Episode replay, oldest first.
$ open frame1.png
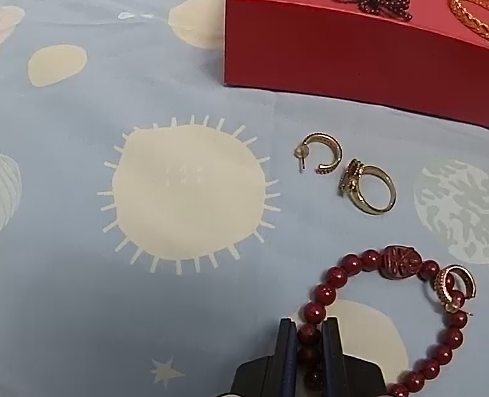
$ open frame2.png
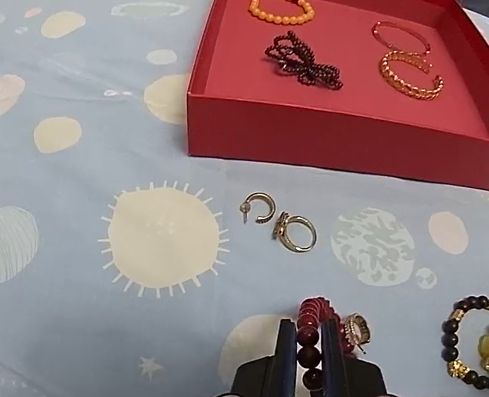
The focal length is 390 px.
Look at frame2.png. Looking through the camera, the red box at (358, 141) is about 213 mm away.
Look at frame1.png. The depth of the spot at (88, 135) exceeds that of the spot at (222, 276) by 27 mm.
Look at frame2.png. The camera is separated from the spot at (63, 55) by 283 mm.
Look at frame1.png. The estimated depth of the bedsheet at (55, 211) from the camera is 140 mm.
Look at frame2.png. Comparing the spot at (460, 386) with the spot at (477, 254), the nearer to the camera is the spot at (460, 386).
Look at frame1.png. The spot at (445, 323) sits 124 mm from the camera.
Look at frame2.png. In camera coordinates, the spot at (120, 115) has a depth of 248 mm.
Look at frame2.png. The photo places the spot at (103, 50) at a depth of 289 mm.
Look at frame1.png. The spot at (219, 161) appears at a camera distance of 154 mm.
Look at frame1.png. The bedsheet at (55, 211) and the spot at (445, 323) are 155 mm apart.
